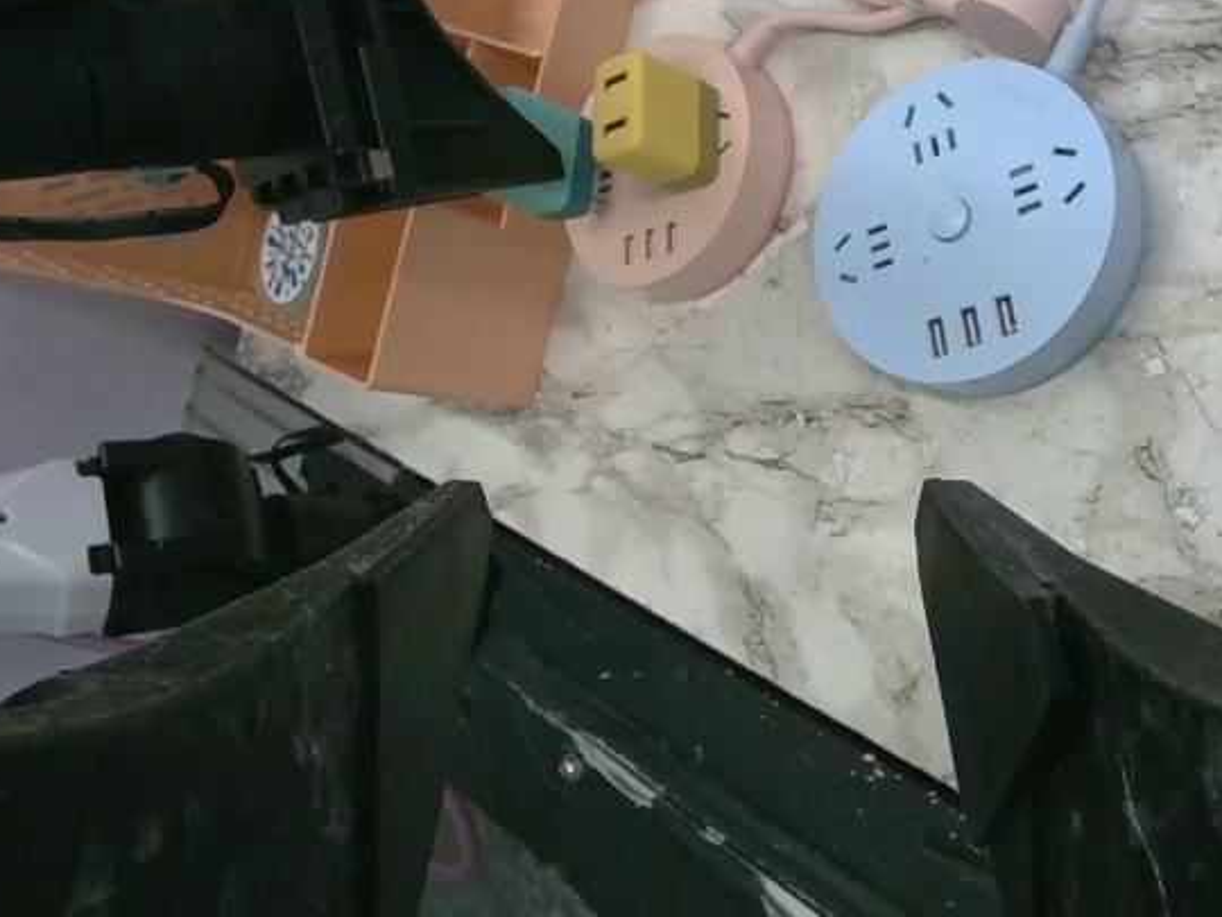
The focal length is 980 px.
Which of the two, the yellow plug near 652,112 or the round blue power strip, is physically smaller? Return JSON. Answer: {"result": "yellow plug"}
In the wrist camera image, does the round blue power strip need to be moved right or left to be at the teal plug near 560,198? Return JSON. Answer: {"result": "left"}
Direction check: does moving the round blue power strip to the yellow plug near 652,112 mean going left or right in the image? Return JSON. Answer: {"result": "left"}
